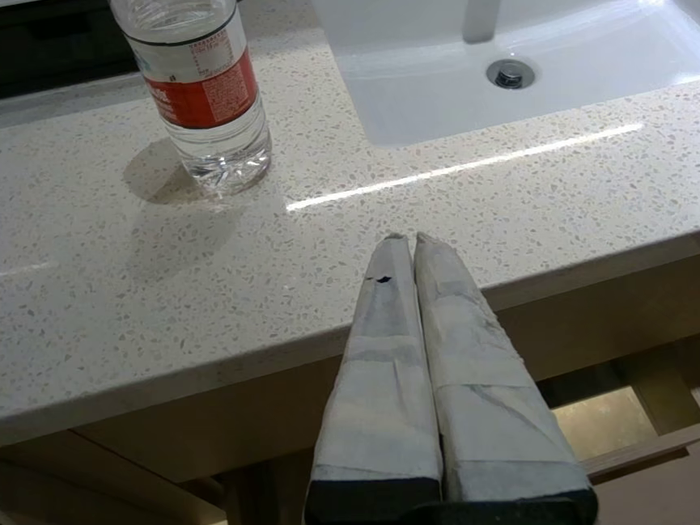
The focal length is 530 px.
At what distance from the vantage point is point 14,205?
1.249ft

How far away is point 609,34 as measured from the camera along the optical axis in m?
0.691

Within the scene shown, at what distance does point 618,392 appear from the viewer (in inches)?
36.29

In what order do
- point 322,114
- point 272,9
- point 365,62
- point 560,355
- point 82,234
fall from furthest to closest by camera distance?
point 365,62
point 560,355
point 272,9
point 322,114
point 82,234

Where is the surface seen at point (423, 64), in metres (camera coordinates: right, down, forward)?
(0.094, -0.254, 0.680)

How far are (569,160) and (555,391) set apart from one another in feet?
2.150

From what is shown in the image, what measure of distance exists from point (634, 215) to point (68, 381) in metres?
0.374

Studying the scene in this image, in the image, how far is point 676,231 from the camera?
34.5cm

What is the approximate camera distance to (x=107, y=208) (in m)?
0.375

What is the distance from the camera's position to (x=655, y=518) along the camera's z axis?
77.3cm

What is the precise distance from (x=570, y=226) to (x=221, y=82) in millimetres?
239

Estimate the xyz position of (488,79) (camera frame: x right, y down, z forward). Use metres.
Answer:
(0.176, -0.233, 0.672)

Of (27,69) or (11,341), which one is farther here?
(27,69)

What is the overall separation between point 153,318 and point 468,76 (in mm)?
519

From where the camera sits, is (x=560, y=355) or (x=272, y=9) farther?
(x=560, y=355)

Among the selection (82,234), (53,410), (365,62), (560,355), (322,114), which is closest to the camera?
(53,410)

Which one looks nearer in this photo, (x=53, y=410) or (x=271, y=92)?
(x=53, y=410)

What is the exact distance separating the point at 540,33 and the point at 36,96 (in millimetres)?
597

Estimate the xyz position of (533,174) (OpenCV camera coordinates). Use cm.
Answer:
(13.2, -6.3, 37.7)

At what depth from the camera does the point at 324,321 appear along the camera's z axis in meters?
0.318

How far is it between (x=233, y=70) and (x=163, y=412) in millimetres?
256

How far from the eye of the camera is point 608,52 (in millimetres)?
676

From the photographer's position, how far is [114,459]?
0.475 meters
